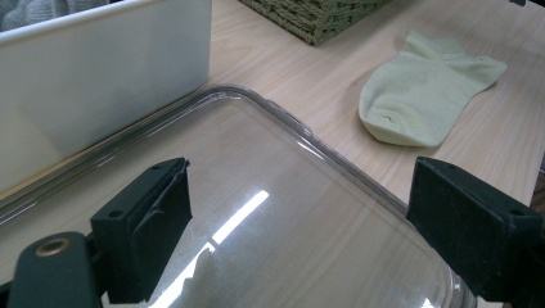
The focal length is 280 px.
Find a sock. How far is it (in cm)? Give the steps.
Location: (420, 87)
Opposite edges: (392, 59), (458, 116)
Size in the image = √((458 − 392)² + (116 − 59)²) = 87 px
Physical size ≈ 7.8 cm
Distance from the camera = focal length × physical size / size in the image = 280 × 7.8 / 87 = 25.1 cm
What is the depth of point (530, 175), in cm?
20.4
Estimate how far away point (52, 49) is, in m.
0.108
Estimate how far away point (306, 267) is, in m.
0.141
